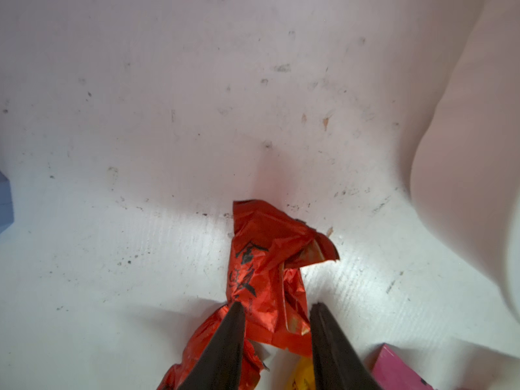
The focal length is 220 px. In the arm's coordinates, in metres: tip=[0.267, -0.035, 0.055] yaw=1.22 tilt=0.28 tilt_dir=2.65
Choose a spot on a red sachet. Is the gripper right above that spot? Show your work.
Red sachet: pixel (277, 245)
Where the gripper would land: (275, 287)
Offset right in the picture: about 0.001 m
Offset up in the picture: about 0.022 m
Picture right, in the arm's axes = (cos(yaw), sin(yaw)) = (cos(1.22), sin(1.22)) = (0.344, 0.939)
Picture up, in the arm's axes = (-sin(yaw), cos(yaw)) = (-0.939, 0.344)
Move = offset right * picture right + offset up * picture up = 0.001 * (0.344, 0.939) + 0.022 * (-0.939, 0.344) = (-0.020, 0.009) m
Target = tip + move = (0.267, -0.035) + (-0.020, 0.009) = (0.247, -0.026) m
Length of the move = sqrt((-0.020)^2 + 0.009^2) = 0.022 m
Lined up (within 0.02 m)? 0.022 >= 0.02, so no
